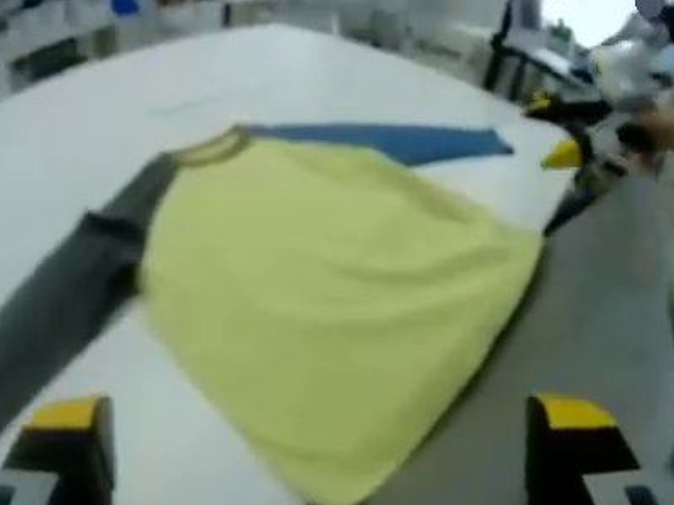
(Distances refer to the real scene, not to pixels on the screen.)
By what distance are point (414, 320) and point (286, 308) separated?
108 millimetres

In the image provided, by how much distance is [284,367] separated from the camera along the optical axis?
252 millimetres

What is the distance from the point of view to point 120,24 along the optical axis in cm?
162.5

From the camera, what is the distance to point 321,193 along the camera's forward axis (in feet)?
1.334

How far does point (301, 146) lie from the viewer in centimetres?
47.3

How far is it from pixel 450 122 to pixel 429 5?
14.607 feet

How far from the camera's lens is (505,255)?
14.43 inches

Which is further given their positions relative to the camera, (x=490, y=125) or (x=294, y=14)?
(x=294, y=14)

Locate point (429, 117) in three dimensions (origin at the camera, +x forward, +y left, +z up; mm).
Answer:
(623, -175, 251)

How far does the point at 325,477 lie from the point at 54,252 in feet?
1.103

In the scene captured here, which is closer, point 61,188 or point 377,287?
point 377,287

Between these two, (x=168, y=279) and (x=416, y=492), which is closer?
(x=416, y=492)

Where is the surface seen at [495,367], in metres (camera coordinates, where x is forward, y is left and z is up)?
(0.271, -0.134, -0.096)

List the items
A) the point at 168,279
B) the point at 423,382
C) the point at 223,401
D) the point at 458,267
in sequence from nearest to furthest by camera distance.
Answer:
the point at 223,401
the point at 423,382
the point at 168,279
the point at 458,267

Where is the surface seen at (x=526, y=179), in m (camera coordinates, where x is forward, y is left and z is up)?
(0.507, -0.301, 0.114)

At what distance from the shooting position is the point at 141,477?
6.91 inches

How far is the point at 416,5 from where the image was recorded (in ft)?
12.721

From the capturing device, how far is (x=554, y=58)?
0.837 meters

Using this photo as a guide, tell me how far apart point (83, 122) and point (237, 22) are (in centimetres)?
308.6

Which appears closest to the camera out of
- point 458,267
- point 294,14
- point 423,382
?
point 423,382

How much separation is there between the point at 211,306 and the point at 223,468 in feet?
0.436

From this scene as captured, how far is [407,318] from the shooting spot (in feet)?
0.970

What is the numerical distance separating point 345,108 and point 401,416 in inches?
20.54
